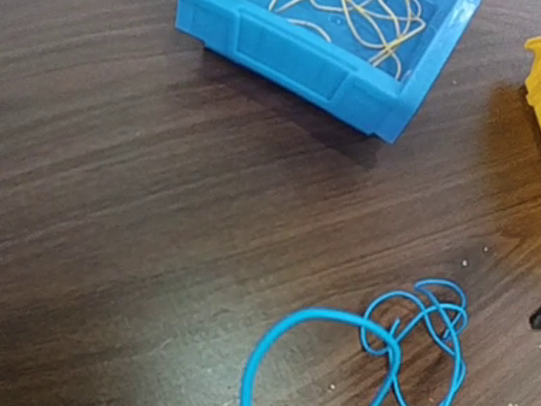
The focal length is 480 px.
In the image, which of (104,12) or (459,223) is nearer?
(459,223)

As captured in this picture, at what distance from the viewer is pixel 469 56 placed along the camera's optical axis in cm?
38.8

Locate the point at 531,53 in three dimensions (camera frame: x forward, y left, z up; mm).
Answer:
(428, -267, 158)

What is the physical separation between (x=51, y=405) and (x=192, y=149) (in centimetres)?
15.6

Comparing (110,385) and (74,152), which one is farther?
(74,152)

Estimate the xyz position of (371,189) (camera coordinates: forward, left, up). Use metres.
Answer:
(0.284, -0.061, 0.009)

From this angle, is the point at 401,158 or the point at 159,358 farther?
the point at 401,158

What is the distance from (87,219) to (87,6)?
178 millimetres

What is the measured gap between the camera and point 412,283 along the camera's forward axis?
25.9 centimetres

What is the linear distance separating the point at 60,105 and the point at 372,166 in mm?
194

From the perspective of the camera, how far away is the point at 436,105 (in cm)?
34.0

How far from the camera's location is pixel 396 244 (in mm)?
268

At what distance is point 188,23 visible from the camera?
27.9 centimetres

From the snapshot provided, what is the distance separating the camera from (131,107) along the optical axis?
0.28 m

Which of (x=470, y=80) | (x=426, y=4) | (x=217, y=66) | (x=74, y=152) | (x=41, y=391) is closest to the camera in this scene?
(x=41, y=391)

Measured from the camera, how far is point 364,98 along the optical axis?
0.26m

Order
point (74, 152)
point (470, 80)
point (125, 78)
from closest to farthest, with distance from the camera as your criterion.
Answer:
1. point (74, 152)
2. point (125, 78)
3. point (470, 80)

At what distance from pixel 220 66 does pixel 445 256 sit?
7.34 inches

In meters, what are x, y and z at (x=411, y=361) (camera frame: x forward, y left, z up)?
(0.235, -0.075, -0.082)

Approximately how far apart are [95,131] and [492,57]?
346 millimetres

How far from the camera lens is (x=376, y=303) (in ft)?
0.81

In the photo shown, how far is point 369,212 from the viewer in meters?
0.28

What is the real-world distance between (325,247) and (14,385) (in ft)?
0.57
